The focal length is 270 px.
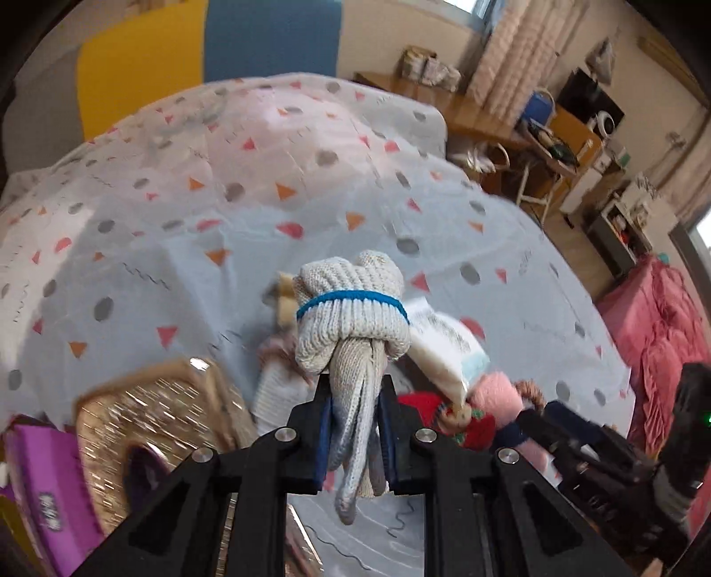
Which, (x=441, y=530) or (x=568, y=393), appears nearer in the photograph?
(x=441, y=530)

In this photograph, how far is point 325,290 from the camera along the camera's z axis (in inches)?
4.61

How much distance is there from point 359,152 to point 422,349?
0.969ft

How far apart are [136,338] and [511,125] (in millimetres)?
1649

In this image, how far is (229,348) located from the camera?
23.0 centimetres

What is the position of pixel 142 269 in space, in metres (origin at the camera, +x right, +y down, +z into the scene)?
(-0.247, -0.047, 0.249)

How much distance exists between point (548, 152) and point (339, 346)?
1596mm

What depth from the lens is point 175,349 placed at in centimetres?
22.4

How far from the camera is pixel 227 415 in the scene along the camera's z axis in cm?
13.5

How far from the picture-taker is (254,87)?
41.9 centimetres

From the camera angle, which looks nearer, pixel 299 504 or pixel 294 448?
pixel 294 448

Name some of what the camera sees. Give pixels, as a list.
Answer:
- pack [45, 496]
- bag [150, 421]

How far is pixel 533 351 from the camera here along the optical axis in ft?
1.001

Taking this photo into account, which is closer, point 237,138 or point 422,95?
point 237,138

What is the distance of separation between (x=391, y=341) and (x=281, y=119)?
1.379ft

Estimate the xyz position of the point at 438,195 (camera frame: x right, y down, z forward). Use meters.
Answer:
(0.146, -0.195, 0.421)

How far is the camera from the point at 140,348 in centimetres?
21.4

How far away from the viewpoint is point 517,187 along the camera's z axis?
53.40 inches
